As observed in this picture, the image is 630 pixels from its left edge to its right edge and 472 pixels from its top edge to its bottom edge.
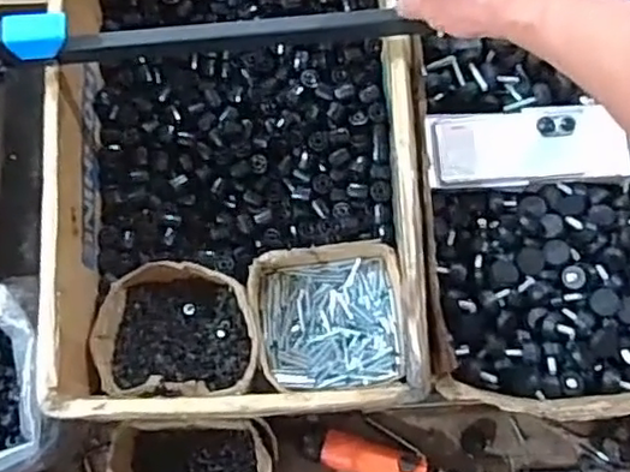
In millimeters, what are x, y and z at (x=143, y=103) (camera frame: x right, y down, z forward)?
(-196, -152, 863)

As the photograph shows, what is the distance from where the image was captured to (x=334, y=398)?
668 mm

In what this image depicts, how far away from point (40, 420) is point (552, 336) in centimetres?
50.2

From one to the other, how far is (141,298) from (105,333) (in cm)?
5.9

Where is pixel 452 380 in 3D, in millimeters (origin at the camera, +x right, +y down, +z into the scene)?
(129, 136, 707)

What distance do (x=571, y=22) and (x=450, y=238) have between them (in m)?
0.351

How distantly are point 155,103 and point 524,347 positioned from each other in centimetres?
48.8

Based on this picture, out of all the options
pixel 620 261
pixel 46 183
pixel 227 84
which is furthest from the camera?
pixel 227 84

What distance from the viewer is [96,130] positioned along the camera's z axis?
836 millimetres

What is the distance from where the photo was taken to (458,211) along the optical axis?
2.656ft

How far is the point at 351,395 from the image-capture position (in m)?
0.669

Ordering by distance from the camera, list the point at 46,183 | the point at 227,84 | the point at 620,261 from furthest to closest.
1. the point at 227,84
2. the point at 620,261
3. the point at 46,183

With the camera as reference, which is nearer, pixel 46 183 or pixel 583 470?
pixel 46 183

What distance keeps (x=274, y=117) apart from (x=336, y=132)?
0.074m

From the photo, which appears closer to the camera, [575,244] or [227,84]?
[575,244]

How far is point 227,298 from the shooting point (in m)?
0.805

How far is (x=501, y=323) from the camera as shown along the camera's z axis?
769 mm

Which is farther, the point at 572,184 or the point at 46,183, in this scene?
the point at 572,184

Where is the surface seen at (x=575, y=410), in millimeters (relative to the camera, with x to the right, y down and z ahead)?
(241, 161, 695)

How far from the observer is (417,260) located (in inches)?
27.16

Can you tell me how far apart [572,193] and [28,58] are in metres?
0.567

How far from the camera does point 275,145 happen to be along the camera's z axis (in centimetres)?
85.0

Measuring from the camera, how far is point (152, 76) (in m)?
0.874
